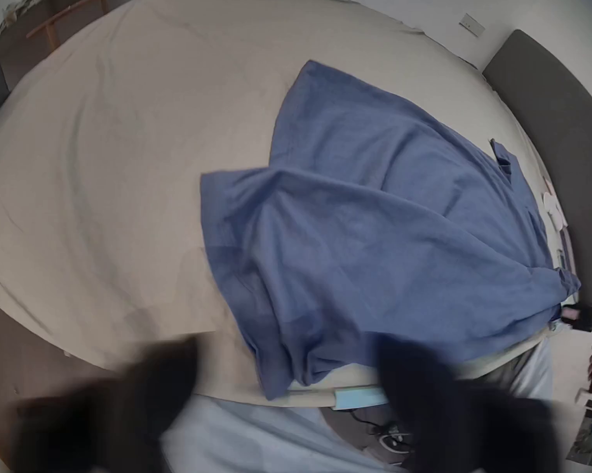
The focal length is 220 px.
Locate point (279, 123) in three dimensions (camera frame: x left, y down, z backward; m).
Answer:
(0.016, -0.116, -0.209)

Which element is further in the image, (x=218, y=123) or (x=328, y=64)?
(x=328, y=64)

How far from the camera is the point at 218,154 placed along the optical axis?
0.189m

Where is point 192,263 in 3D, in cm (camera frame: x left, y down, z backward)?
(8.4, 2.2, -16.7)

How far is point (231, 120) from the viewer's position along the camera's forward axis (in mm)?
200

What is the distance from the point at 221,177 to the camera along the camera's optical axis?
0.181 m

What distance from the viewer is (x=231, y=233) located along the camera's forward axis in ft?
0.568

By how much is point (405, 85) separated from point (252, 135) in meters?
0.306

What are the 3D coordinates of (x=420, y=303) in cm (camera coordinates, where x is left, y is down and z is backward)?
(-11.4, 6.0, -17.6)

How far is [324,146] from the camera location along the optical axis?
0.201 metres

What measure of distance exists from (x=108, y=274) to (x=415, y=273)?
0.920 feet

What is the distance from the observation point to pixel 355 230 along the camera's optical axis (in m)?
0.182

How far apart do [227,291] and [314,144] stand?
6.02 inches

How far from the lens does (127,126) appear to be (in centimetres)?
18.2

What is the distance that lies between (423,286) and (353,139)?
0.160 metres

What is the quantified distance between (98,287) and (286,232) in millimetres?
184

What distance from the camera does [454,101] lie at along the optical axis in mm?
337

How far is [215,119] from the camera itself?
7.78 inches

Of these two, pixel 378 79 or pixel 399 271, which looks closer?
pixel 399 271

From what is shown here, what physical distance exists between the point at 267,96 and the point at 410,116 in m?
0.188

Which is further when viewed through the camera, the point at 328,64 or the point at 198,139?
the point at 328,64
